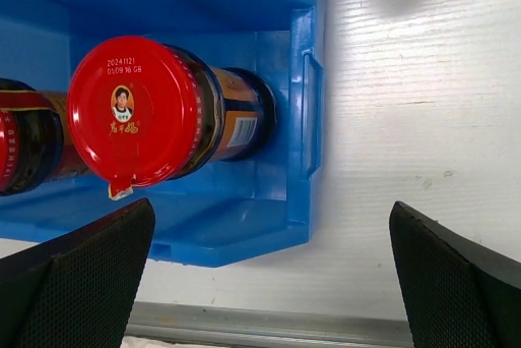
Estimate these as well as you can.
What's the distance from my viewpoint to the metal rail at pixel (267, 329) in centimeters?
31.7

How far must I translate sideways so my jaws align with the metal rail at pixel (267, 329) in centimeters? Count right as positive.
-1.0

